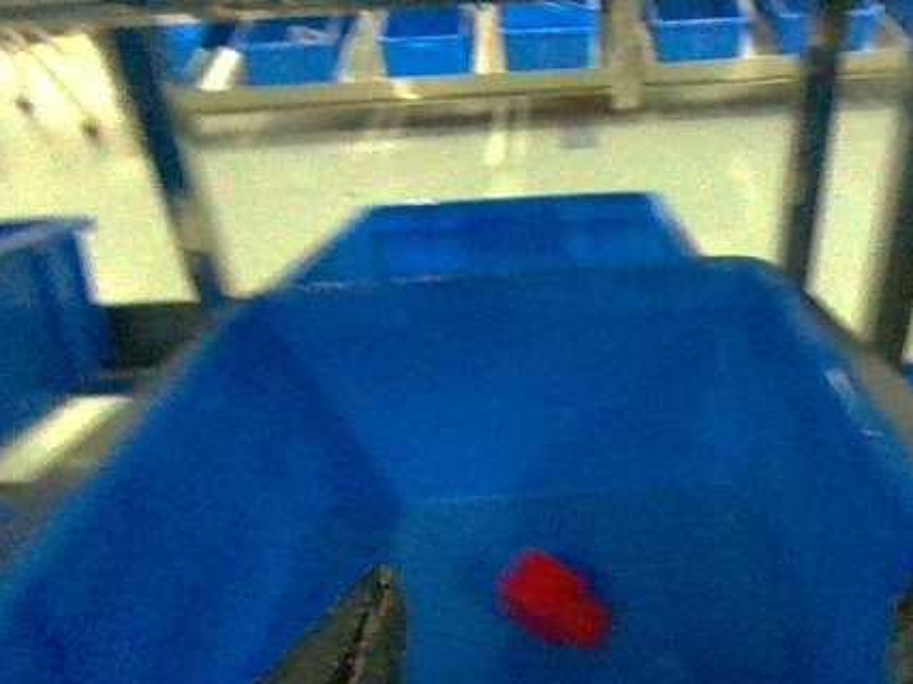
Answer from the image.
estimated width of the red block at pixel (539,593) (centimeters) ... 4
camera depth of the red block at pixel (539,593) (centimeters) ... 48
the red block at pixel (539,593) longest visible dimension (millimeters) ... 64
